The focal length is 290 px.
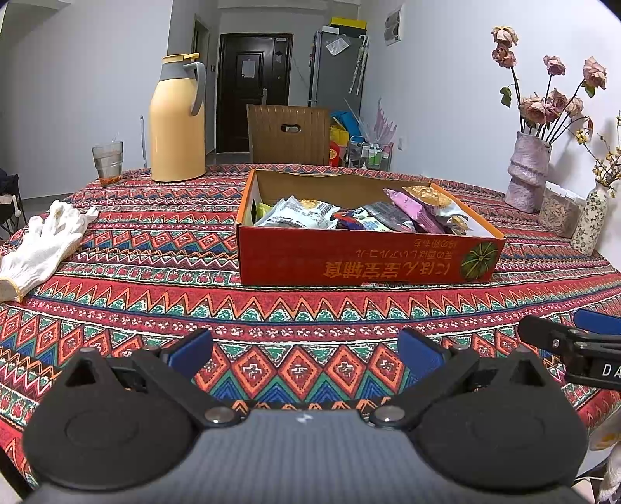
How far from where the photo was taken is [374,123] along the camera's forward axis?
8.086 ft

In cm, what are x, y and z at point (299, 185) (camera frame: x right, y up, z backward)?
(-1.1, 12.4, -47.5)

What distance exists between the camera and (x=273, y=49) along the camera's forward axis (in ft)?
12.492

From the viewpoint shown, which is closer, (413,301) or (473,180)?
(413,301)

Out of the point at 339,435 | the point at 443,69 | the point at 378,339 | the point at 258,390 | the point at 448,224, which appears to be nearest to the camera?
the point at 339,435

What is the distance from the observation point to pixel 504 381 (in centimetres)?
6.8

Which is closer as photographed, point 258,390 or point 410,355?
point 410,355

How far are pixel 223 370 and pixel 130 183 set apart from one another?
2.024 ft

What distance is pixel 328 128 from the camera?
4.164ft

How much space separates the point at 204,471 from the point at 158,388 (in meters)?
0.036

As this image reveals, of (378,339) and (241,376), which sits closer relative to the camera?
(241,376)

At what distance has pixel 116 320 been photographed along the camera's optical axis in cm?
23.2

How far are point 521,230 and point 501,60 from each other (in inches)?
18.45

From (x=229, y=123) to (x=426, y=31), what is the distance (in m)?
3.797

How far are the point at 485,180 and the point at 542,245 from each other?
2.328ft

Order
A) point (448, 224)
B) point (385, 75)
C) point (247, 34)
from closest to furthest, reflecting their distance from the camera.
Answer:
point (448, 224) < point (385, 75) < point (247, 34)

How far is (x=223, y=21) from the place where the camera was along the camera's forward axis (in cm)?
337.2

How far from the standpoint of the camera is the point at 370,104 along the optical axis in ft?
8.347

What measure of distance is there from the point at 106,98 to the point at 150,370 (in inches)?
126.40

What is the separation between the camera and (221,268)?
0.326m

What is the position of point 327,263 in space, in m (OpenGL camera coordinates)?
(0.021, -0.004, -0.295)

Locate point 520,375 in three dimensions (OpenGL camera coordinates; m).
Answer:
(0.078, -0.042, -0.078)

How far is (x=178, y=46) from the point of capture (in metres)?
2.172
